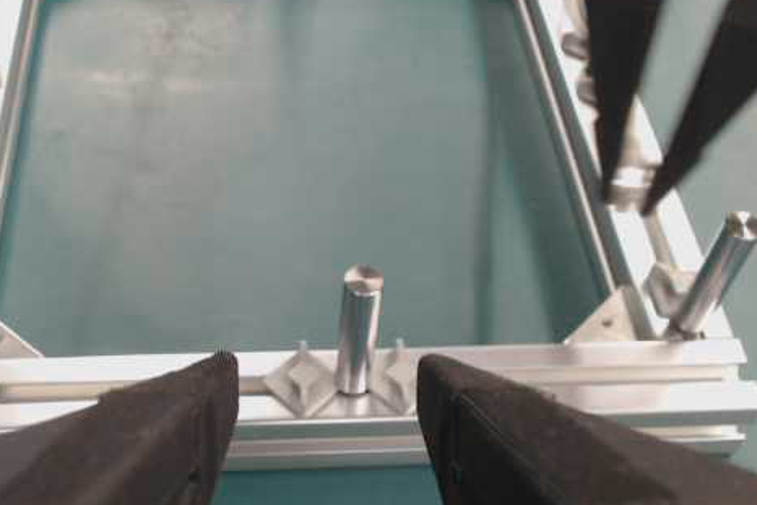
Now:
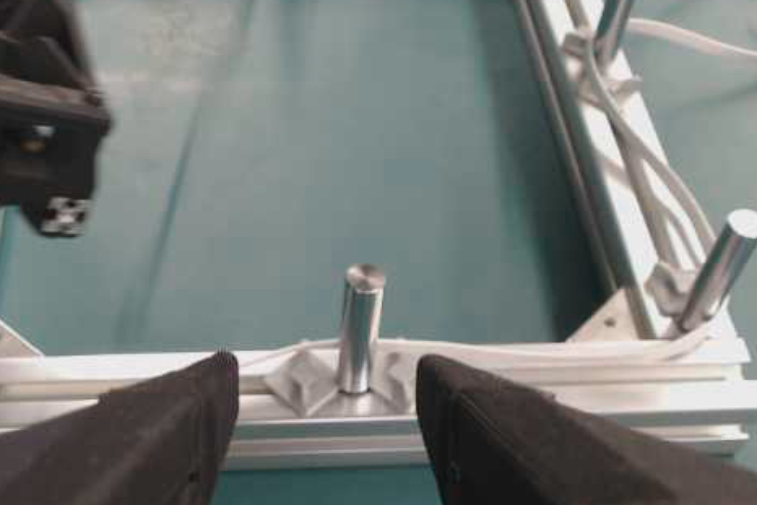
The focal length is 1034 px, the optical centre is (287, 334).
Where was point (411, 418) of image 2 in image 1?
[410, 418]
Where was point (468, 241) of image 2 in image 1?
[467, 241]
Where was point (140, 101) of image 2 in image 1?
[139, 101]
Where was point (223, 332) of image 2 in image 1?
[222, 333]
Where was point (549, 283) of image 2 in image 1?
[548, 283]
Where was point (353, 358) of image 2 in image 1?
[351, 359]
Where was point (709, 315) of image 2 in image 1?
[706, 316]
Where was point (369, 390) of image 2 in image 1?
[368, 391]
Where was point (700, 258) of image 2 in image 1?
[698, 259]
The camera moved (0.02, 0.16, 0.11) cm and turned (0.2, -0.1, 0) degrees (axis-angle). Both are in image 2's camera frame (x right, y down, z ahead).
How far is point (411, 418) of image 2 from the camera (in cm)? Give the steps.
Same point in image 1: (410, 418)
Lens distortion: small
With the camera's turn undone = (410, 418) rotated by (-0.2, 0.1, 0) degrees = (412, 422)
Parallax in y = 422 - 418 = 4 px, too small to triangulate
Depth ~ 34.0 cm
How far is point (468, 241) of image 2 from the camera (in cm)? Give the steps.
Same point in image 1: (467, 241)
Lens distortion: small
With the camera's turn undone = (467, 241) rotated by (-0.2, 0.1, 0) degrees = (469, 245)
Parallax in y = 245 - 241 = 4 px, too small to triangulate
Depth ~ 43.1 cm
